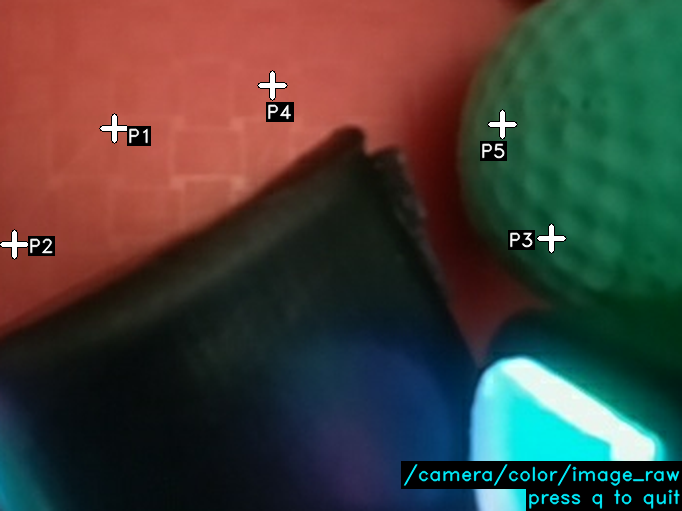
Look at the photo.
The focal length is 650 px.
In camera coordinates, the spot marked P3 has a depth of 8 cm.
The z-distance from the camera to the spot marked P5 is 8 cm.
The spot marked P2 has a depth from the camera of 8 cm.
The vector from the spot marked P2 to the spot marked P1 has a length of 2 cm.
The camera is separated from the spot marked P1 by 8 cm.
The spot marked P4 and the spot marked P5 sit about 3 cm from each other.
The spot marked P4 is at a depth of 9 cm.
